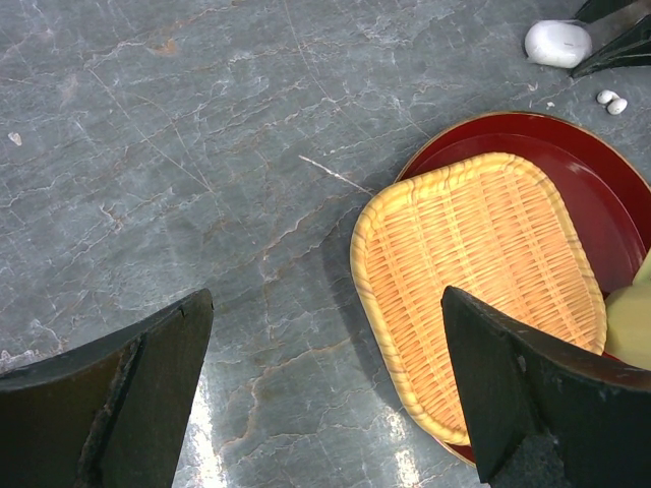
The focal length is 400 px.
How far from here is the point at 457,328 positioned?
132mm

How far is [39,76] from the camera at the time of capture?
0.286 metres

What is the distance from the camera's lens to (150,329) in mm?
101

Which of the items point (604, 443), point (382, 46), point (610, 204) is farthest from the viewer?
point (610, 204)

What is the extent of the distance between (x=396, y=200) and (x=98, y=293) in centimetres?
22.0

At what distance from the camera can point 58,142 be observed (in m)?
0.283

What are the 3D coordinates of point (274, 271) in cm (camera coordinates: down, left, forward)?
(2.0, 4.3, 30.2)

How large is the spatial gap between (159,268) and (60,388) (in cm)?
23.2

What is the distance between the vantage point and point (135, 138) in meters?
0.295

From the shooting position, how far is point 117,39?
0.303 meters

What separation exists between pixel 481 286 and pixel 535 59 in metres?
0.237

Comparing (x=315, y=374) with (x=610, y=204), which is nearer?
(x=315, y=374)

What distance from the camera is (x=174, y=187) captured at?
0.295 metres

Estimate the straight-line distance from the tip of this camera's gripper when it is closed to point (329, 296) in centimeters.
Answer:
16.1

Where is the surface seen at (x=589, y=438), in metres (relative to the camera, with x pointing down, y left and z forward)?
(0.032, -0.042, 0.065)

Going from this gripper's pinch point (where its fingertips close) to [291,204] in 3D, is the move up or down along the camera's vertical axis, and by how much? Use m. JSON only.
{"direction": "up", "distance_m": 0.050}

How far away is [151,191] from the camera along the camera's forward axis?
291 millimetres

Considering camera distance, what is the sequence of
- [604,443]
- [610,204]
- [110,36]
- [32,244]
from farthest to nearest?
[610,204], [110,36], [32,244], [604,443]

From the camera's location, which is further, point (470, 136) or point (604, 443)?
point (470, 136)

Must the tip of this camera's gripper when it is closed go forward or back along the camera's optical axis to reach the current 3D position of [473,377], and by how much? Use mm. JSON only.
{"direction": "back", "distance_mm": 32}

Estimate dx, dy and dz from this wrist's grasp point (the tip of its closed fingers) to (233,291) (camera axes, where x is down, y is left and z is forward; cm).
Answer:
(1.5, 7.0, 14.4)

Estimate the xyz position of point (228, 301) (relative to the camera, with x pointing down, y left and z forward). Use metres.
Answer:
(0.041, 0.075, 0.292)

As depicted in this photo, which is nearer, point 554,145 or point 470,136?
point 470,136

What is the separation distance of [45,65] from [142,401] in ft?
1.001

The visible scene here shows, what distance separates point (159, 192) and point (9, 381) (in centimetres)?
24.6

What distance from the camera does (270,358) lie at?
0.958ft

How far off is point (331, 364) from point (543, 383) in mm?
235
